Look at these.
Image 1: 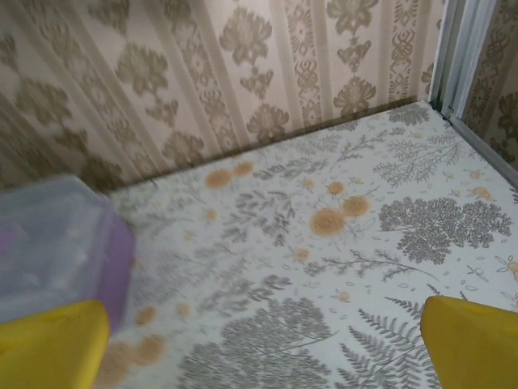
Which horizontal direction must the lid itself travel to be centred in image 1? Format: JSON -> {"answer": "right"}
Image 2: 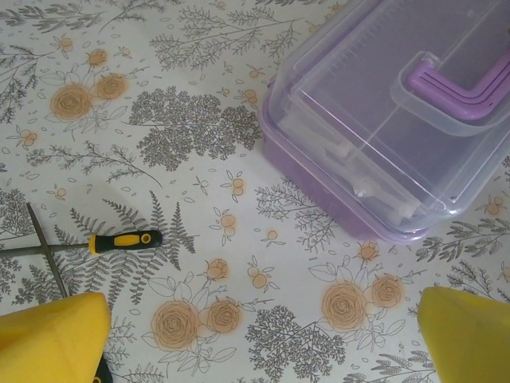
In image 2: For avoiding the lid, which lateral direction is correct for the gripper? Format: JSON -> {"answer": "left"}
